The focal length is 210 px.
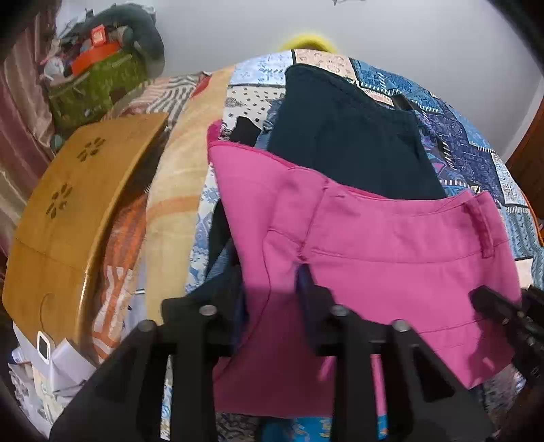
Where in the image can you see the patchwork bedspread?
(476,160)

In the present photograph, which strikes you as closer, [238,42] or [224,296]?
[224,296]

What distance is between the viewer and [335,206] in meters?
0.129

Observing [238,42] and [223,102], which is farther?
[238,42]

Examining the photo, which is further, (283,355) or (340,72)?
(340,72)

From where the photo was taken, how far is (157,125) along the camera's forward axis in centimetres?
33.1

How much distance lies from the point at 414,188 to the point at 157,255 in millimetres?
247

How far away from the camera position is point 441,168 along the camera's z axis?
0.801 ft

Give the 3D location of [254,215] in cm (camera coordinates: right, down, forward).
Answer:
(-1.0, -0.2, 11.3)

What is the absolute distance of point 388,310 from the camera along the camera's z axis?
4.09 inches

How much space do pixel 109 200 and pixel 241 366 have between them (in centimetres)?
28.3

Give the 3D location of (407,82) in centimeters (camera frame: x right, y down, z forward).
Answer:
(36.7, -37.4, 38.6)

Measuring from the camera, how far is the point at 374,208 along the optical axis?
137mm

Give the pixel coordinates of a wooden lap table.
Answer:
(85, 204)

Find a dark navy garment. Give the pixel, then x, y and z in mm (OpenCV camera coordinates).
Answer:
(350, 136), at (66, -70, 159)

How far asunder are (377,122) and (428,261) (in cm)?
13.7

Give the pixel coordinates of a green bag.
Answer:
[95, 85]

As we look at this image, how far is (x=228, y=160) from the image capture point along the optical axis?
4.80 inches

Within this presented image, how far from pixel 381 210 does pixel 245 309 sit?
0.372 feet

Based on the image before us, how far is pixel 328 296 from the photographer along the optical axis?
8.7cm

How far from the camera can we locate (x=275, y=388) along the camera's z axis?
8.3 centimetres
